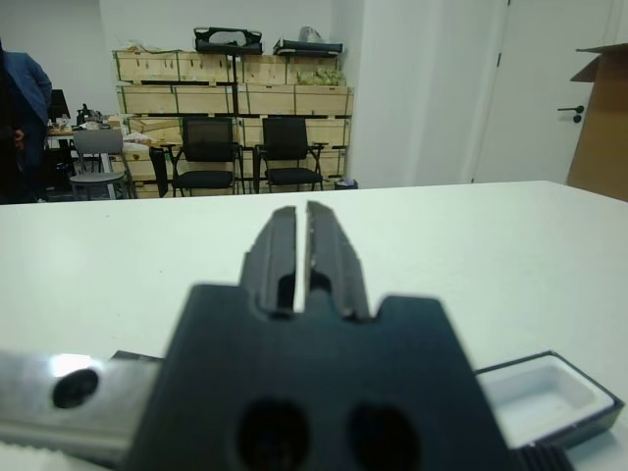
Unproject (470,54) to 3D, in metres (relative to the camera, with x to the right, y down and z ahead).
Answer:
(1.326, -1.422, 2.222)

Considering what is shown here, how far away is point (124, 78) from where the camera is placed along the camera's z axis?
248.0 cm

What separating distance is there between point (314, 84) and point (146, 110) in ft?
4.97

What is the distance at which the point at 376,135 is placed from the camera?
253.6 cm

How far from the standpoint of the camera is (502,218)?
481mm

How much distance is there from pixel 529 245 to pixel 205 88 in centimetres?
279.7

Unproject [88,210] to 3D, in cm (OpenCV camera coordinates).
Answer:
(-37.6, -4.8, 51.4)

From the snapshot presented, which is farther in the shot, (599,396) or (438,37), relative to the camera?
(438,37)

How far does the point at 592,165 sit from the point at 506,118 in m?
1.06

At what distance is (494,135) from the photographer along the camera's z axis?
87.09 inches

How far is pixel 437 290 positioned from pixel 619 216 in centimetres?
47.6

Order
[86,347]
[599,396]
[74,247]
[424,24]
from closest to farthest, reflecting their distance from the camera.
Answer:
1. [599,396]
2. [86,347]
3. [74,247]
4. [424,24]

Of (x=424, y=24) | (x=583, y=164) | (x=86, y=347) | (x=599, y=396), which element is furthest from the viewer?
(x=424, y=24)

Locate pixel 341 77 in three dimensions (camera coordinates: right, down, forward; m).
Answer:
(0.387, -1.472, 2.650)

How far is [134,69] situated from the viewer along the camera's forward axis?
8.104 feet

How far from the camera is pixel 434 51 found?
224.1 centimetres

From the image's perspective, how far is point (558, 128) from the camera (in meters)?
1.69

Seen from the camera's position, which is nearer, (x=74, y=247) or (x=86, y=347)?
(x=86, y=347)

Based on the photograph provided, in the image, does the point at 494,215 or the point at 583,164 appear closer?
the point at 494,215

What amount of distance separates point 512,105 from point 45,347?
2680 mm

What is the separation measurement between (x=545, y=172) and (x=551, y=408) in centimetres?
220.2

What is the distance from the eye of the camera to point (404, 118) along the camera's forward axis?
245.7 cm

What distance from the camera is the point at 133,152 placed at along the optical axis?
7.816ft
